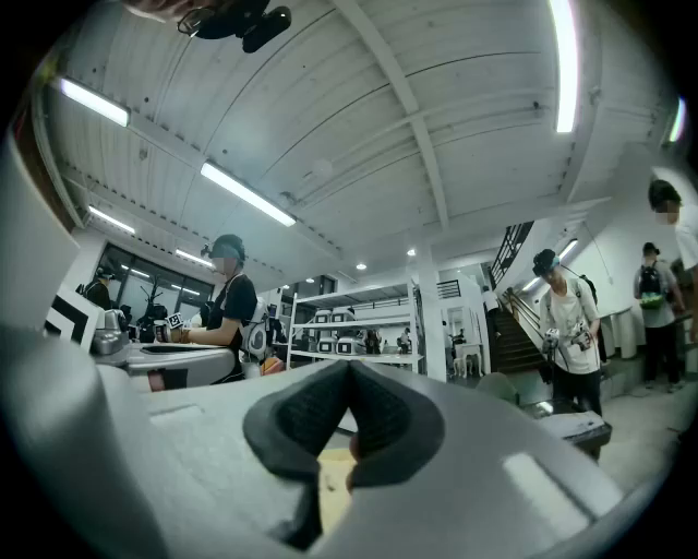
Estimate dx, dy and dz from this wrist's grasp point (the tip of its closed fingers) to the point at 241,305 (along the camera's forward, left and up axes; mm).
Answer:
(741, 633, -109)

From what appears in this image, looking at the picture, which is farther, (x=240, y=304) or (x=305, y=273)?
(x=305, y=273)

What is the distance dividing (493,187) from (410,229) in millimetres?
1425

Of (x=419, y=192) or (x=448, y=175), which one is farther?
(x=419, y=192)

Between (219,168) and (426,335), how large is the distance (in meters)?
3.006

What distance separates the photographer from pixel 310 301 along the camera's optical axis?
2763mm

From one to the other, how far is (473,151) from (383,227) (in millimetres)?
1681

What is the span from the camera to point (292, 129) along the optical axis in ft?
3.978

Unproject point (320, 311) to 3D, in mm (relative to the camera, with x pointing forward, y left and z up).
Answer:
(2719, 526, -583)

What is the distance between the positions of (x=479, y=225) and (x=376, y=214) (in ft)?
5.184

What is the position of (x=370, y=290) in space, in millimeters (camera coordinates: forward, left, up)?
(2185, -259, -183)

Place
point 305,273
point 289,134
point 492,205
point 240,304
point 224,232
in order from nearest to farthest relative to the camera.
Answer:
point 240,304 → point 289,134 → point 492,205 → point 224,232 → point 305,273

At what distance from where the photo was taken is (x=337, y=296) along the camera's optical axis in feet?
7.981

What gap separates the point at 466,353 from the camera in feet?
10.379

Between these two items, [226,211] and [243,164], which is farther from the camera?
[226,211]

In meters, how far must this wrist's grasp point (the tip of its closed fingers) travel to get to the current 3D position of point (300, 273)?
4.174

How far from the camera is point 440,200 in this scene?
1.768m

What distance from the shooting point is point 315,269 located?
12.266 ft

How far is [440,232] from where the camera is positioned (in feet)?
7.698

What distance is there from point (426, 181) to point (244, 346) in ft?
8.042

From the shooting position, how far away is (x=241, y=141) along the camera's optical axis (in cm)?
123.1

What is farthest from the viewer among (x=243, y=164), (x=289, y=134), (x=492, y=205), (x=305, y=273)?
(x=305, y=273)

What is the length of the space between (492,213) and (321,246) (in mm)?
2864

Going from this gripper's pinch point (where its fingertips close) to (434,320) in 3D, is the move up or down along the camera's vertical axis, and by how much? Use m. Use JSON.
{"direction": "down", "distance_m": 0.516}

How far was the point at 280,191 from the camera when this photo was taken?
1.928 m

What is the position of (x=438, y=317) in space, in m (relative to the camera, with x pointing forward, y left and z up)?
(1.987, -1.164, -0.527)

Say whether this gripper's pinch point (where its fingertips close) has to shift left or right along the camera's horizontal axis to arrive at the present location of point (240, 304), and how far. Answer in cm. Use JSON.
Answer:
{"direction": "left", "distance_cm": 63.8}
